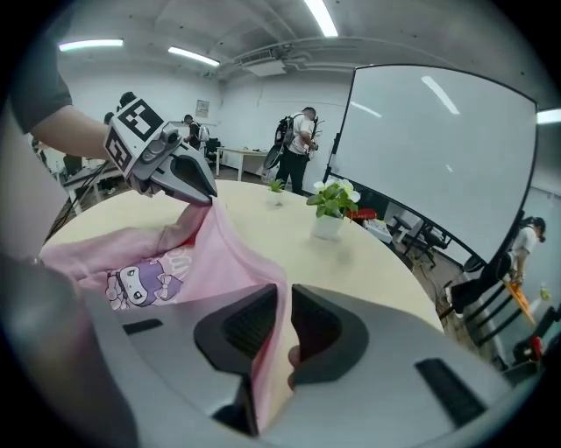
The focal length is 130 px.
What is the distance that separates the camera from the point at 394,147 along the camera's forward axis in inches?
22.22

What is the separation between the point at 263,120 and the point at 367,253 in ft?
13.024

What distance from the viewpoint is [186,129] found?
3.043 meters

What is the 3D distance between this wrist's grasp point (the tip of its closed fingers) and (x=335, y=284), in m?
0.147

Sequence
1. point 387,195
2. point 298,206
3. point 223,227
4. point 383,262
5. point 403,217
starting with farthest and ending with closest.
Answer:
point 403,217, point 387,195, point 298,206, point 383,262, point 223,227

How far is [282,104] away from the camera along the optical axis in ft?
8.640

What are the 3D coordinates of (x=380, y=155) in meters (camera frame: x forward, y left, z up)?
(0.644, -0.577, 0.393)

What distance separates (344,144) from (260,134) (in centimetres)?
316.7

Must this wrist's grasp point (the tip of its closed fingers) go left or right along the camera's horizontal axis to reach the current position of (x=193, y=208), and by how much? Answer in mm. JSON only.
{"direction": "left", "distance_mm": 145}

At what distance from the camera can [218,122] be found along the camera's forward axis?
12.416ft

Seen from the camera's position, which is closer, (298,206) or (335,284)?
(335,284)

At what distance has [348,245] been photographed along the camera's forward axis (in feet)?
1.044

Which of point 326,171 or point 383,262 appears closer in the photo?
point 383,262

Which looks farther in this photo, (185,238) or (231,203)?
(231,203)

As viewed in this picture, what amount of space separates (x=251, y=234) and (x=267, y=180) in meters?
3.280

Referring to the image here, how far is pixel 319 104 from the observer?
2251mm

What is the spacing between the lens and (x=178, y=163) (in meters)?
0.171

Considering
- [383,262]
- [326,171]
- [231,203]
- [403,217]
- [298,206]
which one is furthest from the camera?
[403,217]

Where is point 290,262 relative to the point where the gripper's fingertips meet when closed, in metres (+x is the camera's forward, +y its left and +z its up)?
(0.126, -0.017, -0.025)

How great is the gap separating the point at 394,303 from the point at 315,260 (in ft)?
0.578

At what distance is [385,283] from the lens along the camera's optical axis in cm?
22.1

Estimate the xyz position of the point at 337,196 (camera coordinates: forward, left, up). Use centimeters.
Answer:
(25.7, -10.6, 4.9)

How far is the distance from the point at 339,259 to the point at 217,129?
18.269 feet

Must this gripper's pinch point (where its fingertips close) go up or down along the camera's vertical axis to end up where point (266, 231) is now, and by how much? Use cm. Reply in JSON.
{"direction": "up", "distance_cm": 2.7}

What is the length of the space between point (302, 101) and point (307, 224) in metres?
3.425

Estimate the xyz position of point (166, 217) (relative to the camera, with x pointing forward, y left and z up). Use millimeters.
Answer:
(256, 289, 7)

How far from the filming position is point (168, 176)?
5.79 inches
